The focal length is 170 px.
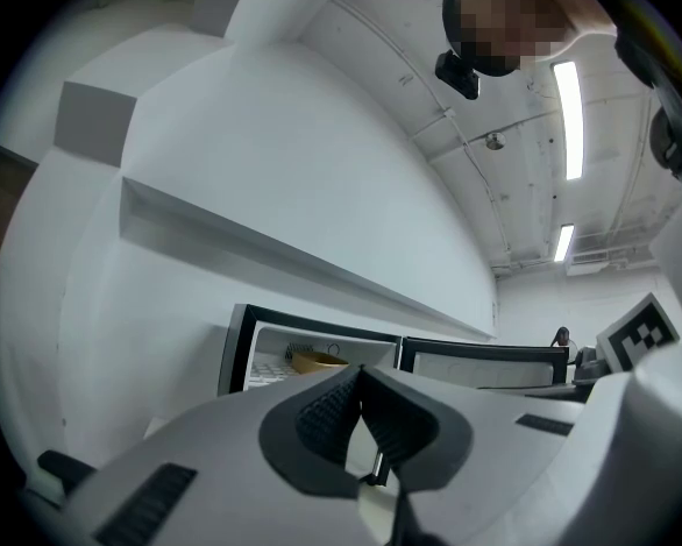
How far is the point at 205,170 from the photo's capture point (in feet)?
1.49

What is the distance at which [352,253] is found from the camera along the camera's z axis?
77.1 centimetres

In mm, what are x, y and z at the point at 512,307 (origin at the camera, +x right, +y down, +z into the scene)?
(3883, 761, 2902)

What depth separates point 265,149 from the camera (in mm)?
585

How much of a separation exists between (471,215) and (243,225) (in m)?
2.75

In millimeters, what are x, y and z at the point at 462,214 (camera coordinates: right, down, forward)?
(1646, -820, 2033)

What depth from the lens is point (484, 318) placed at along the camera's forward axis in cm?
222.2

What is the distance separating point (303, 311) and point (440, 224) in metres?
1.43

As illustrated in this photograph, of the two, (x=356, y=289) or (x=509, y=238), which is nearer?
(x=356, y=289)

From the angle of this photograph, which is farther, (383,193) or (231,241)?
(383,193)

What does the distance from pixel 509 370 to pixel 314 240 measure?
713 mm

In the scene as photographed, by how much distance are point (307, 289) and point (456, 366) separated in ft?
2.06

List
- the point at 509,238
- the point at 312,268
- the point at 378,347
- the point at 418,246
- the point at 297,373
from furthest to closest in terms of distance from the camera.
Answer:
the point at 509,238
the point at 418,246
the point at 312,268
the point at 378,347
the point at 297,373

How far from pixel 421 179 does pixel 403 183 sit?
0.39 m

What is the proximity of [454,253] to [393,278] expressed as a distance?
3.679ft

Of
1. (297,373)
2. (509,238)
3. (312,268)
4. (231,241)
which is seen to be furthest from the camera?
(509,238)

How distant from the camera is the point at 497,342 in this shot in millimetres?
2971

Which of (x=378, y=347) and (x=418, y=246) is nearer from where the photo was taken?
(x=378, y=347)

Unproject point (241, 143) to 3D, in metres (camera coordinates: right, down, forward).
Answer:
(-0.372, -0.477, 0.529)

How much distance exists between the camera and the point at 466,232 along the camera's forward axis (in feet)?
6.57

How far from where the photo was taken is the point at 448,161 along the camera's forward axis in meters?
1.50

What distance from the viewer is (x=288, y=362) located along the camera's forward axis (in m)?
0.47

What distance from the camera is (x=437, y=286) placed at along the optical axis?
4.065 feet
